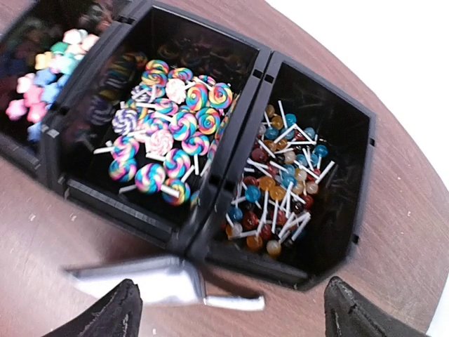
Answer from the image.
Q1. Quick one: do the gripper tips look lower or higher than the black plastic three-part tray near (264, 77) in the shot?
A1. In the shot, the gripper tips appear lower than the black plastic three-part tray near (264, 77).

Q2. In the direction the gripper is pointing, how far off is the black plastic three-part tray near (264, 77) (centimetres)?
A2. I'd say 12.3 cm.

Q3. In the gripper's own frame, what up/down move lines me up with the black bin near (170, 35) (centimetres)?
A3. The up/down move of the end effector in its own frame that lines it up with the black bin near (170, 35) is 12.0 cm up.

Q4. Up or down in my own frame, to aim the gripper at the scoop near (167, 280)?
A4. To aim directly at the scoop near (167, 280), the end effector must shift, in its own frame, down.

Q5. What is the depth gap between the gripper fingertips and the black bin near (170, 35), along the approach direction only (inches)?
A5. About 6.3 in.

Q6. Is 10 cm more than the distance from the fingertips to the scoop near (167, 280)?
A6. yes

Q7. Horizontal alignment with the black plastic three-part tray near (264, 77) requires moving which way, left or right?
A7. The answer is right.

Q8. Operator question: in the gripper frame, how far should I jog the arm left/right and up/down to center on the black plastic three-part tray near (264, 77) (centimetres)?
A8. Move 2.5 cm to the right and 8.0 cm up.

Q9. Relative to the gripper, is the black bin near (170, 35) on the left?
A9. yes

